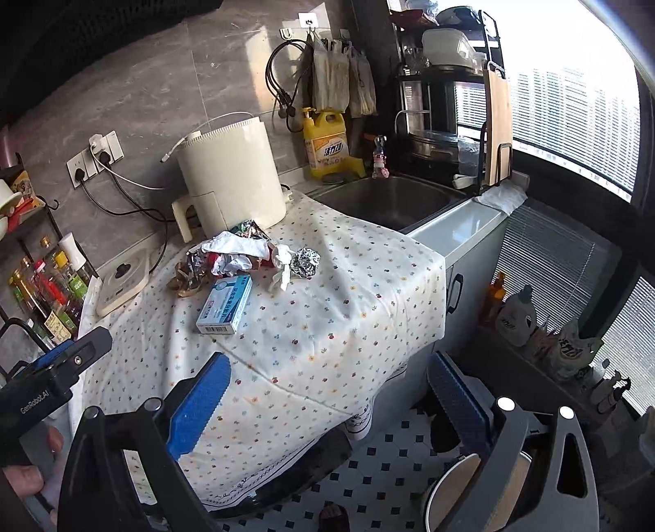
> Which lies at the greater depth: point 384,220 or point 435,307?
Point 384,220.
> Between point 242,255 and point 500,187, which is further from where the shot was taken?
Point 500,187.
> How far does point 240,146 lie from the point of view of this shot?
Roughly 42.7cm.
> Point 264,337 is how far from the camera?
Roughly 32.8cm.
